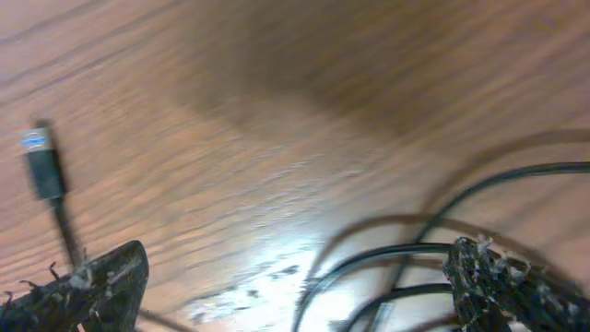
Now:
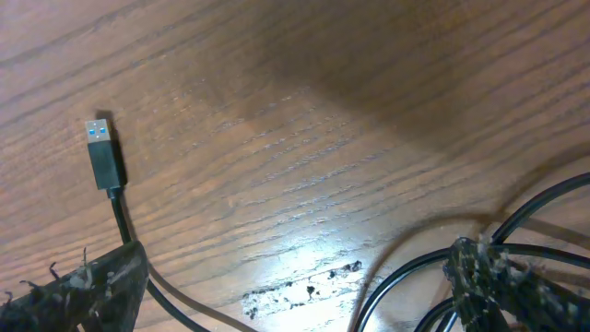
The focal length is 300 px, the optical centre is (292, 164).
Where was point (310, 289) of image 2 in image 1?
[251, 292]
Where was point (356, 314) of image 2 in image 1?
[296, 315]
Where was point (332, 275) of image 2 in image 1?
[272, 278]
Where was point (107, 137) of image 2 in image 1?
[46, 146]
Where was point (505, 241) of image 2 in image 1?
[430, 240]
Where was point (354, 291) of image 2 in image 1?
[293, 293]
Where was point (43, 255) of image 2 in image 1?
out of view
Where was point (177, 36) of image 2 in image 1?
[113, 45]
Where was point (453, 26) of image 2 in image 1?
[374, 38]
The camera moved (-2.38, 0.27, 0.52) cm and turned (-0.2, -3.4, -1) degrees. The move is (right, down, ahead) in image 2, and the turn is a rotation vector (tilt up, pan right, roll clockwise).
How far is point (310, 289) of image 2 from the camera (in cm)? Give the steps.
In image 1: (251, 292)
Lens distortion: small
Corrected for the turn = (251, 292) rotated by (0.2, 3.4, 1) degrees = (267, 289)
Shift in x = 267 - 310 = -43 px
Pixels from centre = 267 - 292 = -25 px
Depth = (focal length × move right - pixels from centre × move ahead) / shift = (300 × (-2.38) - (-25) × 0.52) / (-43) = (-714 - (-13)) / (-43) = -701 / (-43) = 16.3 cm
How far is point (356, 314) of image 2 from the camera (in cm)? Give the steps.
In image 1: (296, 315)
Lens distortion: small
Corrected for the turn = (296, 315) rotated by (0.2, 3.4, 1) degrees = (311, 314)
Shift in x = 311 - 356 = -45 px
Pixels from centre = 311 - 292 = 19 px
Depth = (focal length × move right - pixels from centre × move ahead) / shift = (300 × (-2.38) - 19 × 0.52) / (-45) = (-714 - 9.88) / (-45) = -723.88 / (-45) = 16.1 cm
